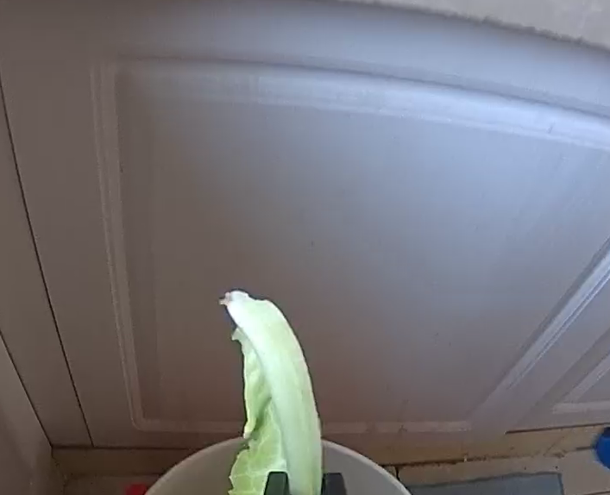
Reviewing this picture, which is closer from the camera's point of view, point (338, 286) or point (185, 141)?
point (185, 141)

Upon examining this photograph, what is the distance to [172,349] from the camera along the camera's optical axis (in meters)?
0.627

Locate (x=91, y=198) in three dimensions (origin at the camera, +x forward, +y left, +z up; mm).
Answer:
(452, 155, 38)

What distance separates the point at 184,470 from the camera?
0.437 meters

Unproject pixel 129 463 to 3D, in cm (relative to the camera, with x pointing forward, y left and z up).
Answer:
(83.4, 24.5, -29.5)

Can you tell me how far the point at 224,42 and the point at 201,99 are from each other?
4.6 centimetres

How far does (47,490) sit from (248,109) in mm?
595

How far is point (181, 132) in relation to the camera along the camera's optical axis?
41.3 cm

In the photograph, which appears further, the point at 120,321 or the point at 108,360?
the point at 108,360

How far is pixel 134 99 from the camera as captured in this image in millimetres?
387

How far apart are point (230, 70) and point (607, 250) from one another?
0.378 metres

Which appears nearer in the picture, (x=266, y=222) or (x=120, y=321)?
(x=266, y=222)

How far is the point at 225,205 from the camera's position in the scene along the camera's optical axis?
1.552 ft

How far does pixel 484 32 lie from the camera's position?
358 mm

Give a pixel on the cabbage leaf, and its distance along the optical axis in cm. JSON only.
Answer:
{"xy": [279, 378], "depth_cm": 14.4}

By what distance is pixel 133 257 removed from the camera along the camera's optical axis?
51.2 centimetres

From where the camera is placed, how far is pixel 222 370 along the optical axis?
0.670 meters

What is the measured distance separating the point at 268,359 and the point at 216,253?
0.377m
